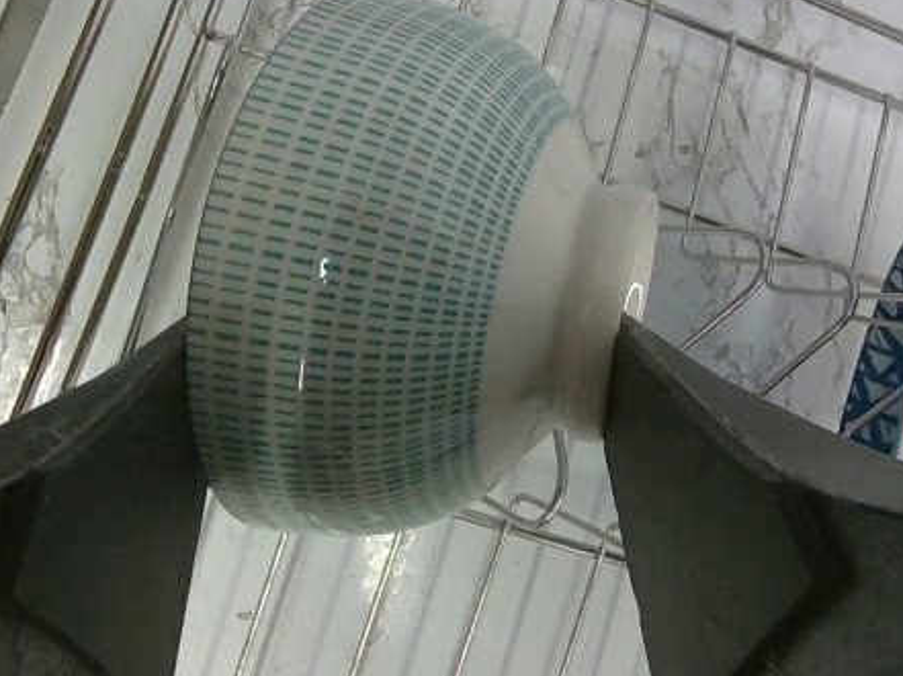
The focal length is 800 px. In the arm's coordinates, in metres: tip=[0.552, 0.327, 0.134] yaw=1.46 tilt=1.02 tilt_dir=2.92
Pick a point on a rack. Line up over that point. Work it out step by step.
Rack: pixel (756, 259)
Spot straight below the gripper: (407, 330)
Gap right in the picture ~ 0.143 m
Gap up in the picture ~ 0.025 m
Picture right, in the arm's axes = (cos(yaw), sin(yaw)) = (cos(1.46), sin(1.46)) = (0.111, 0.994)
Picture up, in the arm's axes = (-sin(yaw), cos(yaw)) = (-0.994, 0.111)
Move = gap right * picture right + gap up * picture up = 0.143 * (0.111, 0.994) + 0.025 * (-0.994, 0.111) = (-0.009, 0.145) m
Target = tip + move = (0.552, 0.327) + (-0.009, 0.145) = (0.543, 0.472) m
Distance to move = sqrt((-0.009)**2 + 0.145**2) = 0.145 m
Lined up before the move (within 0.02 m)? 0.145 >= 0.02, so no
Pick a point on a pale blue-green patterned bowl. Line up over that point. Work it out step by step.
Pale blue-green patterned bowl: pixel (418, 263)
Spot straight below the gripper: (407, 330)
Gap right in the picture ~ -0.005 m
Gap up in the picture ~ 0.009 m
Picture right, in the arm's axes = (cos(yaw), sin(yaw)) = (cos(1.46), sin(1.46)) = (0.111, 0.994)
Picture up, in the arm's axes = (-sin(yaw), cos(yaw)) = (-0.994, 0.111)
Move = gap right * picture right + gap up * picture up = -0.005 * (0.111, 0.994) + 0.009 * (-0.994, 0.111) = (-0.010, -0.004) m
Target = tip + move = (0.552, 0.327) + (-0.010, -0.004) = (0.542, 0.323) m
Distance to move = sqrt((-0.010)**2 + (-0.004)**2) = 0.011 m
Lined up before the move (within 0.02 m)? 0.011 < 0.02, so yes
